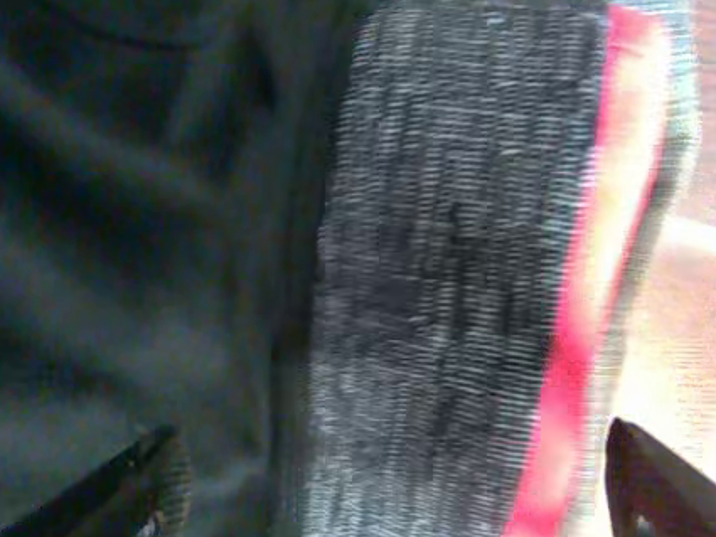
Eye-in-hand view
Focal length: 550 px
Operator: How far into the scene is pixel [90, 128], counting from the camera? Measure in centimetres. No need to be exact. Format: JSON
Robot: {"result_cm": 17}
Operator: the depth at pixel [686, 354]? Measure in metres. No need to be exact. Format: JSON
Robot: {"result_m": 0.21}
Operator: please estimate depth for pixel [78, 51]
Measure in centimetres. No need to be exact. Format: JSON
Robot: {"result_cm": 16}
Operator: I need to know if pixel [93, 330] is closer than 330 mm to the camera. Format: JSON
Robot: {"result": true}
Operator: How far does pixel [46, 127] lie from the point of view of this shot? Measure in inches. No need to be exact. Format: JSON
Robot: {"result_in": 6}
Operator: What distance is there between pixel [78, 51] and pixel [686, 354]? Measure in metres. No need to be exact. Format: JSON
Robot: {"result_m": 0.24}
